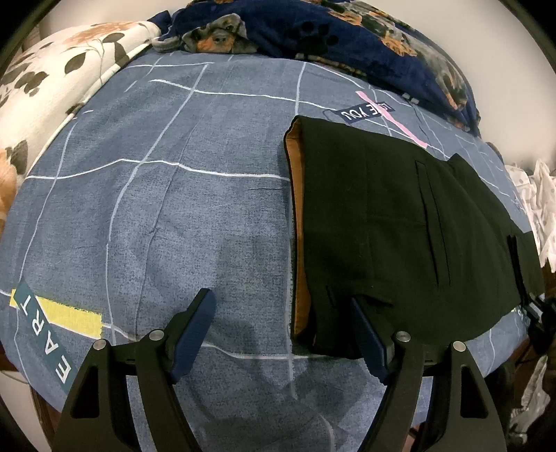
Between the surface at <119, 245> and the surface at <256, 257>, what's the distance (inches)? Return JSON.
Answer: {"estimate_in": 3.8}
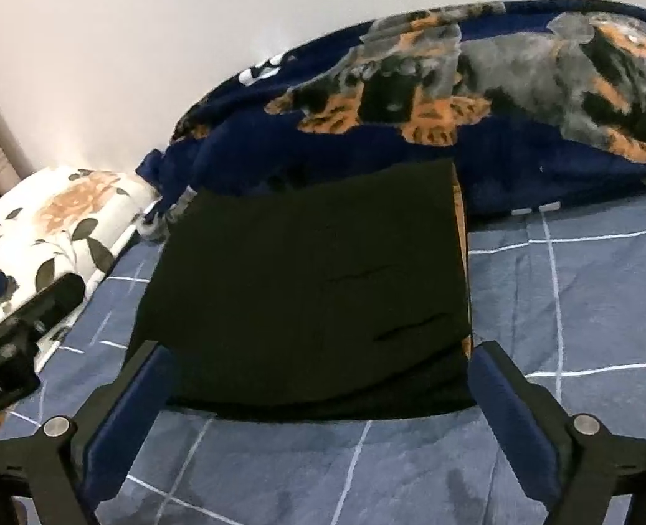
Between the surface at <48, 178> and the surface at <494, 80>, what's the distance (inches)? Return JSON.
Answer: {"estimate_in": 31.6}
